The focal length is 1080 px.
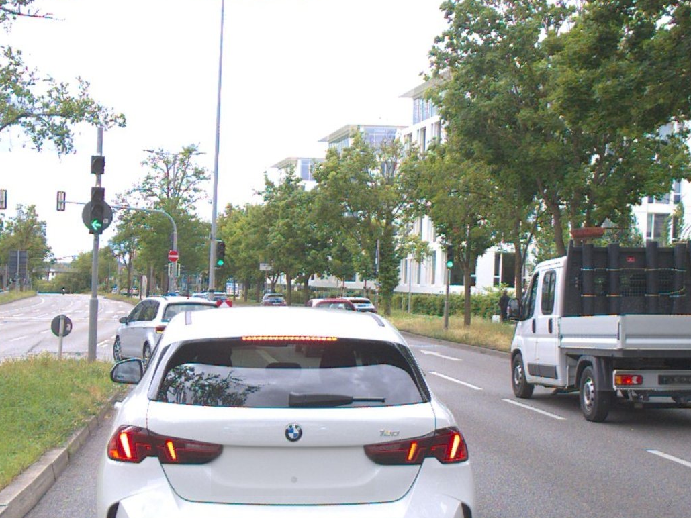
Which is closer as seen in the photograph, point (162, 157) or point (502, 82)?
point (502, 82)

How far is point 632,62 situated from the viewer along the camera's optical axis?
18749 millimetres

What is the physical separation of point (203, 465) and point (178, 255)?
52123mm

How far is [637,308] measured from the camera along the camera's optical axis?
1502 centimetres

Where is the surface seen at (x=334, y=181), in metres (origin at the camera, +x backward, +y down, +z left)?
(-61.40, -4.16, 0.67)

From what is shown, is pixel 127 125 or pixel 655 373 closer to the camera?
pixel 655 373

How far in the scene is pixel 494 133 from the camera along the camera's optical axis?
30.5 m

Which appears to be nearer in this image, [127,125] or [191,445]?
[191,445]

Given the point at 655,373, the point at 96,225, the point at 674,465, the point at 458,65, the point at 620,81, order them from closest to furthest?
the point at 674,465 → the point at 655,373 → the point at 620,81 → the point at 96,225 → the point at 458,65

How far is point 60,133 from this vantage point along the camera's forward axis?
1275 centimetres

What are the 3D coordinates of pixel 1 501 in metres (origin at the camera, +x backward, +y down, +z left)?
(-7.15, 1.56, 2.33)

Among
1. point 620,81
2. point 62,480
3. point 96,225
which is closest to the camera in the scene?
point 62,480

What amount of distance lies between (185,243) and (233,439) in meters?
59.6

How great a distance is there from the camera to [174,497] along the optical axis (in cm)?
455

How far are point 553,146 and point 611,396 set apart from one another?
16480mm

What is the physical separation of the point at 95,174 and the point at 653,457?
41.0 ft

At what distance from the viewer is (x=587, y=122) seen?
730 inches

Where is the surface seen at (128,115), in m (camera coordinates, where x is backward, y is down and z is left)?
(-14.12, -1.80, 2.84)

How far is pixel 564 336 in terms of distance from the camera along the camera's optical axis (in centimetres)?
1585

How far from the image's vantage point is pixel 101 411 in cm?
1306

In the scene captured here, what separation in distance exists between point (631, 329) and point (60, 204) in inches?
1805

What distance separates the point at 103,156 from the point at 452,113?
12.9 m

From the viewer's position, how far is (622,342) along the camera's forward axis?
13.5 meters
